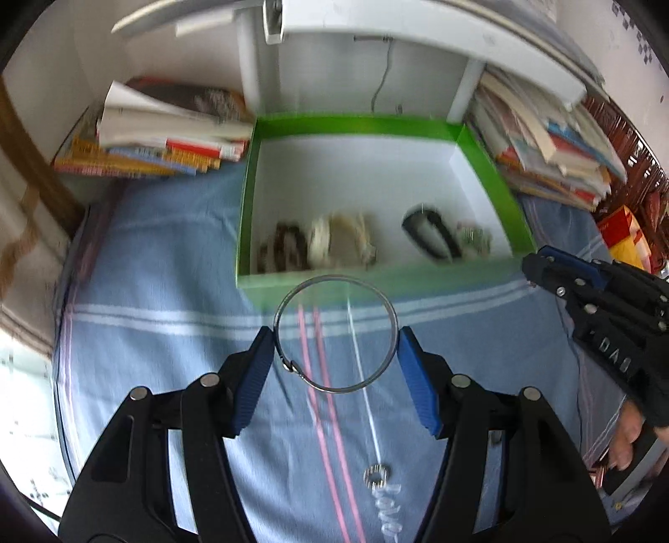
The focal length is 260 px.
Depth check: which is nearer the camera, point column 238, row 365 or point column 330, row 320?
Answer:
Point column 238, row 365
When you look at this picture and think about how far things are from the camera, which would you say is nearer, point column 178, row 460 or point column 141, row 379?
Answer:
Point column 178, row 460
Quick sanity check: point column 517, row 199 more than 8.7 inches out from the camera? (yes/no)
Answer:
Yes
Depth estimate for point column 153, row 341, please.
Answer:
8.2 inches
